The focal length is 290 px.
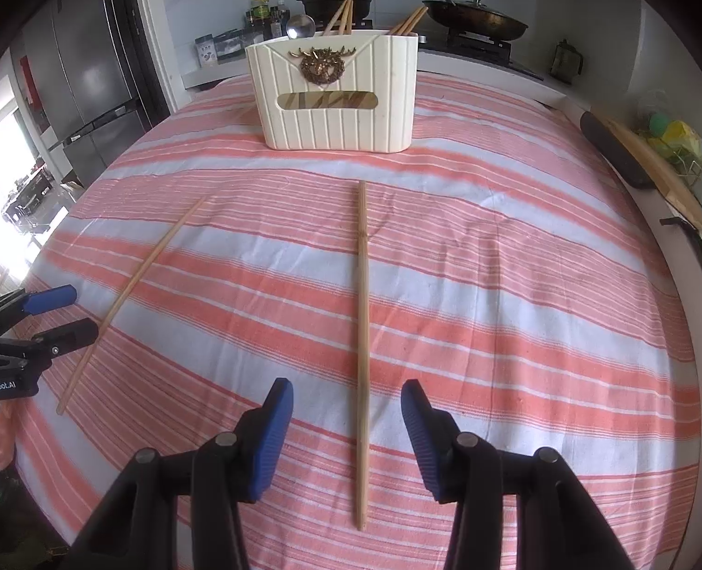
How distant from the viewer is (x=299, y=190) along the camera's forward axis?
0.756ft

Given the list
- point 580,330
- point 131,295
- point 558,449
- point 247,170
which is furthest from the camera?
point 247,170

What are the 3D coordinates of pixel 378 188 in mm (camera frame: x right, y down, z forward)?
(23, -81, 230)

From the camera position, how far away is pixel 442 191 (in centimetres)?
22.7

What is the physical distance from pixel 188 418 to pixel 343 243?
0.149m

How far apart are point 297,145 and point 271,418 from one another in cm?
27.1

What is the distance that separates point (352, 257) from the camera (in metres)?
0.187

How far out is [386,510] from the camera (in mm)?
101

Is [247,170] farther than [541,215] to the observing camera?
Yes

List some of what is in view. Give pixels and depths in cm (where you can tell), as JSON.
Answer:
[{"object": "gold stag emblem", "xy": [322, 66], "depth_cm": 19.6}, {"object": "metal spoon", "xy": [300, 26]}]

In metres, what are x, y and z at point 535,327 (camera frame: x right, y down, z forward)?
(0.119, 0.025, 0.153)

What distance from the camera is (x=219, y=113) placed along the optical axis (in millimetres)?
388

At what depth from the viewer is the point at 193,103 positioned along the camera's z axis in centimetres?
47.4

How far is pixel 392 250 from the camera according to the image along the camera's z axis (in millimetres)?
190

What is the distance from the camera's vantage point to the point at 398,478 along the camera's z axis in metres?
0.111

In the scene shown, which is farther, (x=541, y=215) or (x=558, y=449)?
(x=541, y=215)

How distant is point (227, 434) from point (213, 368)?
0.083 metres

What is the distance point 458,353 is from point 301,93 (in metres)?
0.257
